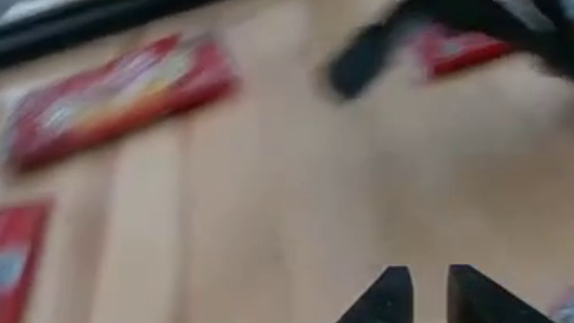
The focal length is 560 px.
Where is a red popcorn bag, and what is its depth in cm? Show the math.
Pixel: (170, 76)
Opposite edges: (5, 137), (227, 55)
Apparent size = sqrt((227 - 5)^2 + (137 - 55)^2) = 237 px
Actual size ≈ 15.8 cm
Distance from the camera = focal length * actual size / apparent size = 560 * 15.8 / 237 = 37.3 cm
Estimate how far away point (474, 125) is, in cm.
29.2
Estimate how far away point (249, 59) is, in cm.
39.8
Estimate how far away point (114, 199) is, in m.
0.31
